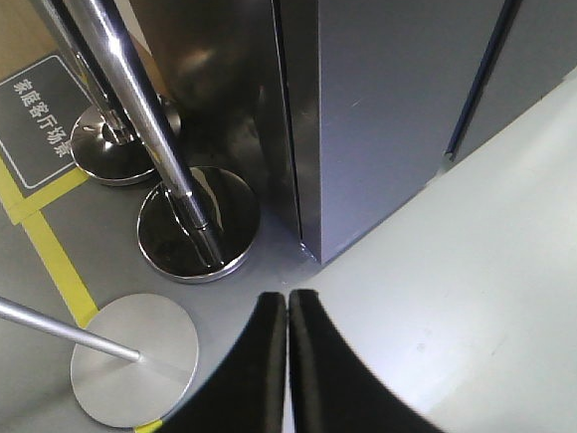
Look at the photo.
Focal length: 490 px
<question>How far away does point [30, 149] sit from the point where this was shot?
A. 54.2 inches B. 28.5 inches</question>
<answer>A</answer>
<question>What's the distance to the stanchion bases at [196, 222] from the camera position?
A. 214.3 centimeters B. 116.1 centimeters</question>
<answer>B</answer>
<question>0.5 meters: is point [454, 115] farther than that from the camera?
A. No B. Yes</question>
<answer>B</answer>
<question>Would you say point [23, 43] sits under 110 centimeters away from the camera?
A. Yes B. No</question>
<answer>B</answer>
